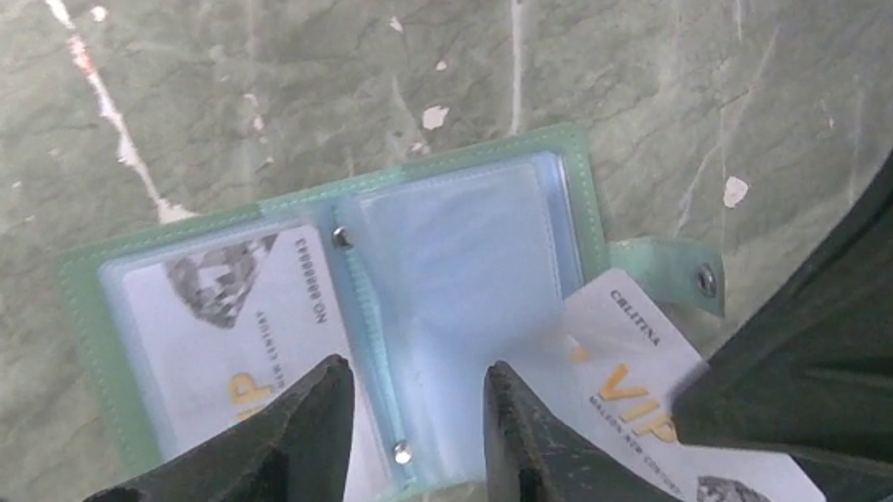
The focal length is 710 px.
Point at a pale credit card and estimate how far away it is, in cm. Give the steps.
Position in the image: (224, 301)
Endpoints: (133, 362), (333, 296)
Size in pixels = sqrt((333 - 133)**2 + (362 - 296)**2) = 211 px
Real size ~ 5.8 cm
Depth = focal length * real size / size in pixels = 710 * 5.8 / 211 = 19.5 cm
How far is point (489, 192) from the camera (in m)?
0.211
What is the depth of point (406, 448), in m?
0.219
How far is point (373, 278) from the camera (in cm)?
20.8
